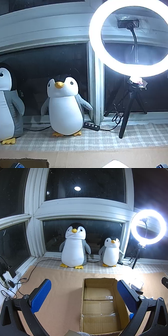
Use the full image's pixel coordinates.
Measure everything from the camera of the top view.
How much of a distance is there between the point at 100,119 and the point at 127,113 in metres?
0.132

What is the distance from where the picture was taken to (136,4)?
0.325 m

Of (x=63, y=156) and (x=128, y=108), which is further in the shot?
(x=128, y=108)

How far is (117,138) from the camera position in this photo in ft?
1.634

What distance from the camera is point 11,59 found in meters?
0.574

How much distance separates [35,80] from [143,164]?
0.495 m

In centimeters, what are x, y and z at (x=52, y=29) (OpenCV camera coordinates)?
(-10.4, -18.6, 48.4)

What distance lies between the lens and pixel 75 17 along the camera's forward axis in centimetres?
47.2

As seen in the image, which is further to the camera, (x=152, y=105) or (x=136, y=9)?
(x=152, y=105)

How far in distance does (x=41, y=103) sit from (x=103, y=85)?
0.888ft

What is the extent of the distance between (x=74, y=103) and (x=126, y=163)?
0.818ft

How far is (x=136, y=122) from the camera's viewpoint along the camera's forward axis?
58.8cm

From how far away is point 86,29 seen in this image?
0.482 metres

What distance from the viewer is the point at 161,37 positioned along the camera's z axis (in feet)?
1.539

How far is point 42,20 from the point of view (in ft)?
1.560

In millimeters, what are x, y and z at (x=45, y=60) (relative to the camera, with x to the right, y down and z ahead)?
(-148, -92, 577)

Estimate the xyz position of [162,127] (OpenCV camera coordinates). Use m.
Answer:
(0.317, 0.162, 0.548)

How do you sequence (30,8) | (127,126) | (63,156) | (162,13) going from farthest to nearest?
1. (127,126)
2. (30,8)
3. (63,156)
4. (162,13)

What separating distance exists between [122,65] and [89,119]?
0.271m

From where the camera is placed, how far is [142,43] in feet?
1.577

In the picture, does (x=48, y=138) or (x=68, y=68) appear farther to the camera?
(x=68, y=68)

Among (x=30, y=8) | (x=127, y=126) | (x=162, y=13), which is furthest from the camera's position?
(x=127, y=126)

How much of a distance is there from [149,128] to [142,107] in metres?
0.101
